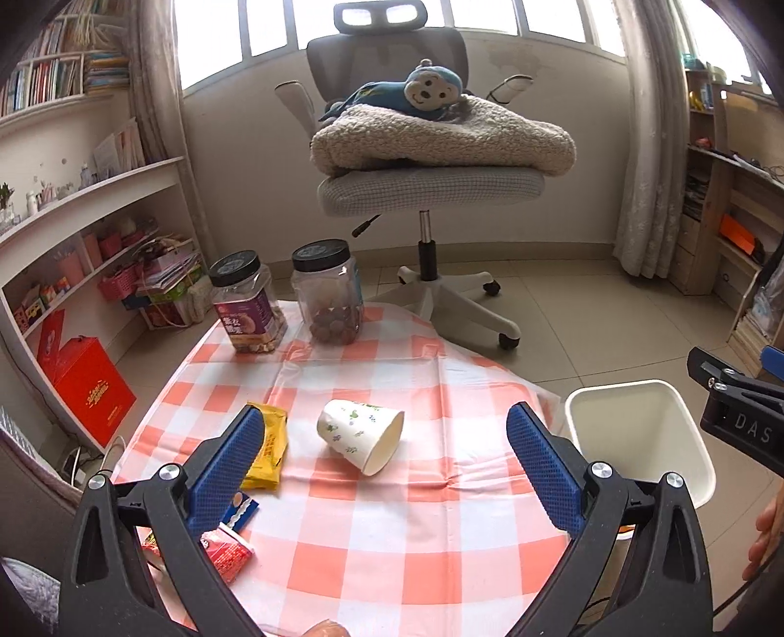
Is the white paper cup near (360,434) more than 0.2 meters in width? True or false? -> false
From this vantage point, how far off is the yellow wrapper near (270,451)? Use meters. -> 0.338 meters, roughly.
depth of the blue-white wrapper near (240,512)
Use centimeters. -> About 26.4 centimeters from the camera.
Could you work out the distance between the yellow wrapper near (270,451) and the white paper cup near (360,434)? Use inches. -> approx 5.1 inches
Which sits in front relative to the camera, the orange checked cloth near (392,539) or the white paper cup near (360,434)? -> It's the orange checked cloth.
